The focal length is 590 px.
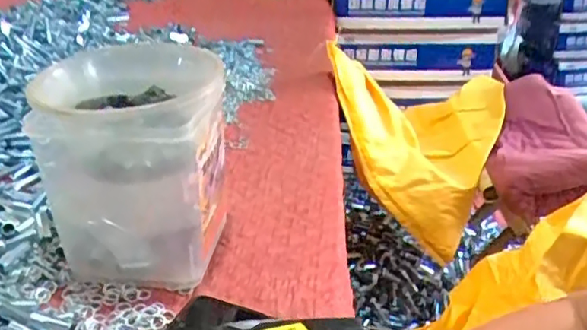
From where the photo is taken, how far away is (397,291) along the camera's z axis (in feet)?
3.555

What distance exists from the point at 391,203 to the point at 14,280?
0.585 metres

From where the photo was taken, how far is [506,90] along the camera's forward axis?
112.3cm

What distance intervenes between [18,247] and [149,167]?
0.565 ft

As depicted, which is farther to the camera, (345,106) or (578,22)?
(578,22)

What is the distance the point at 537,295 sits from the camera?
804 mm

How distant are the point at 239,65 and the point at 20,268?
58.2cm

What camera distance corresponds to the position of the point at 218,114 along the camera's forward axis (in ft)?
1.869

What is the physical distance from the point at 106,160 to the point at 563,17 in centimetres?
201.1

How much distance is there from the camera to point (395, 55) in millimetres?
1459

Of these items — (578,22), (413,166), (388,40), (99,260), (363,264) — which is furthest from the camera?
(578,22)

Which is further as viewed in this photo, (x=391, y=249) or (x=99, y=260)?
(x=391, y=249)

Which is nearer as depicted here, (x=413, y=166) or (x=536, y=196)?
(x=536, y=196)

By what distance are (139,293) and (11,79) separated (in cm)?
47.6

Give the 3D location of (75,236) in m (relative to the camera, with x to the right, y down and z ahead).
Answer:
(-0.201, 0.065, 0.542)

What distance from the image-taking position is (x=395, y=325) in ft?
3.547

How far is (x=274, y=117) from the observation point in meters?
0.886

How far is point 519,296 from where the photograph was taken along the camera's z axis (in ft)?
2.700

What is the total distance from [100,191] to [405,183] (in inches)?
22.19

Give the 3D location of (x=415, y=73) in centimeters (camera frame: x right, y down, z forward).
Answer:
(31.0, -23.3, 149.4)

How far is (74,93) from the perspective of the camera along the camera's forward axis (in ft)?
1.823

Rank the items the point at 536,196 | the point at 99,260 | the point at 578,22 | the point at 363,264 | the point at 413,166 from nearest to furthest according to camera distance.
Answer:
the point at 99,260 → the point at 536,196 → the point at 413,166 → the point at 363,264 → the point at 578,22

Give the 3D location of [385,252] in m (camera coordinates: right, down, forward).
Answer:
(0.177, 0.167, 1.127)
